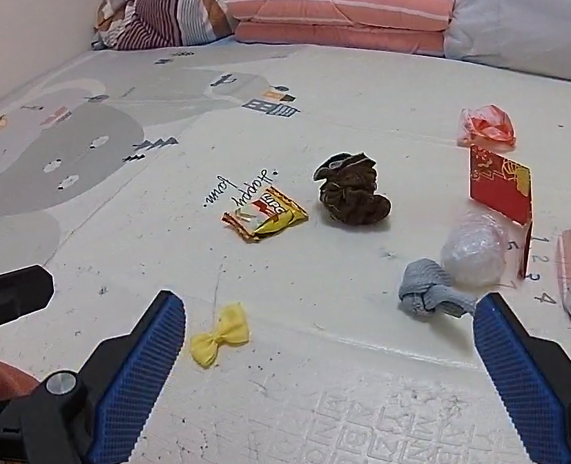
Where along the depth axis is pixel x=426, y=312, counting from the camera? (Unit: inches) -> 14.8 in
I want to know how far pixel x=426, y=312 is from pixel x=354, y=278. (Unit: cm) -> 9.0 cm
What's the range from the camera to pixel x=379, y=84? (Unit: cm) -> 78.5 cm
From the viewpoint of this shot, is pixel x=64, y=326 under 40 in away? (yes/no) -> yes
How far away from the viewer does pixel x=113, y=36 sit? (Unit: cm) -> 123.0 cm
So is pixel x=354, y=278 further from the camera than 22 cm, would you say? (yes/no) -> yes
